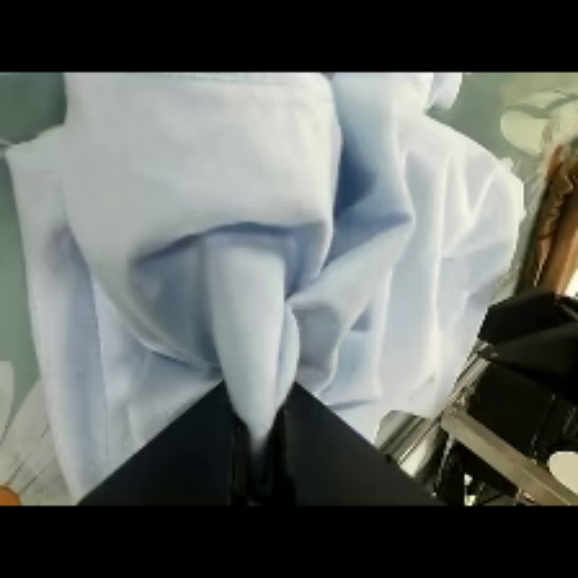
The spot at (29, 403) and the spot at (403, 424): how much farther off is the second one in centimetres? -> 33.1 centimeters.
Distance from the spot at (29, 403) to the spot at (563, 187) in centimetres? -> 61.9 centimeters.
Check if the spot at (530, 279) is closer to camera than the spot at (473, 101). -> No.
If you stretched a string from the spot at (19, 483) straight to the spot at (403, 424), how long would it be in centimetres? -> 37.9 centimeters.
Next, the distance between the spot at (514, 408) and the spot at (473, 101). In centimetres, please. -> 31.5 centimeters.
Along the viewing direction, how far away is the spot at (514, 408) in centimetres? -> 57.7 centimeters.
